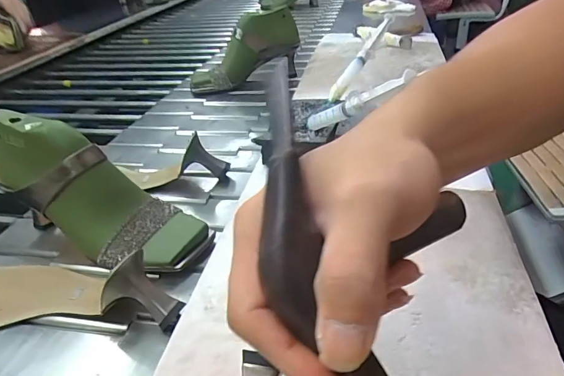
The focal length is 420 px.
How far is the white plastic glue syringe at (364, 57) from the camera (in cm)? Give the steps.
Edges: (392, 16), (329, 101)
Physical span: about 14.0 cm
Apparent span = sqrt((392 - 329)^2 + (101 - 16)^2) = 106 px
Distance = focal length * physical span / apparent span = 420 * 14.0 / 106 = 55.5 cm
